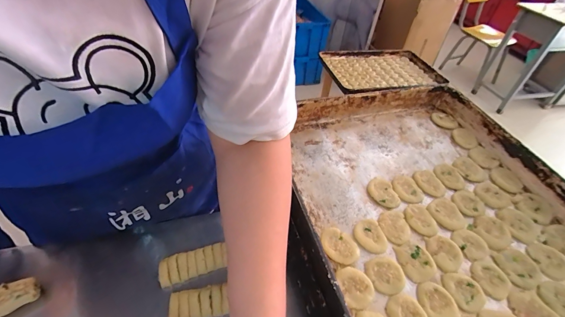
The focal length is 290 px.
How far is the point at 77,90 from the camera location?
0.191 m

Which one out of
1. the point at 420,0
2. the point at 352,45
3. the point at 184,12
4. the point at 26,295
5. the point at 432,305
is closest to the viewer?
the point at 184,12

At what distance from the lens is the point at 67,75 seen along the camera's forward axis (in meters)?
0.181

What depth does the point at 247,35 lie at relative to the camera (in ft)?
0.745

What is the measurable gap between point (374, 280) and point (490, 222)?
0.210 metres

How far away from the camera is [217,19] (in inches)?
8.46

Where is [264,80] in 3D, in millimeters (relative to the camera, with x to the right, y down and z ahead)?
(-16, -70, 258)

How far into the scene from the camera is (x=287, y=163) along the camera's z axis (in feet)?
1.046

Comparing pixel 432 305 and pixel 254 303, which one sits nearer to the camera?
pixel 254 303

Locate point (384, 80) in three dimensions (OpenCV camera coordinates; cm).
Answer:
(53.9, -41.4, 152.7)

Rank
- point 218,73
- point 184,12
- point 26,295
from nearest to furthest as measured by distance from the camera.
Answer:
point 184,12 → point 218,73 → point 26,295

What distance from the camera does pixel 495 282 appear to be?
359 millimetres

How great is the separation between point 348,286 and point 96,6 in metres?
0.348

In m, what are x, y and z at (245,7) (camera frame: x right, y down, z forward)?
(-0.027, -0.111, 0.212)

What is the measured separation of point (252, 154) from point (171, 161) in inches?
6.91

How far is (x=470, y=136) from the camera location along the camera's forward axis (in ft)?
1.793

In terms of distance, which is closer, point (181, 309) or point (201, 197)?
point (181, 309)

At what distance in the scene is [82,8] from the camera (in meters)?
0.172

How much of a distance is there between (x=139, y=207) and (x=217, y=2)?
353 millimetres

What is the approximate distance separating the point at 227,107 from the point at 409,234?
29.8 centimetres

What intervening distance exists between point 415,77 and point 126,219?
5.319 ft

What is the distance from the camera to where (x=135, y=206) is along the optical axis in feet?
1.439

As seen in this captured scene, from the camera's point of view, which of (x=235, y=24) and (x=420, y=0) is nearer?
(x=235, y=24)
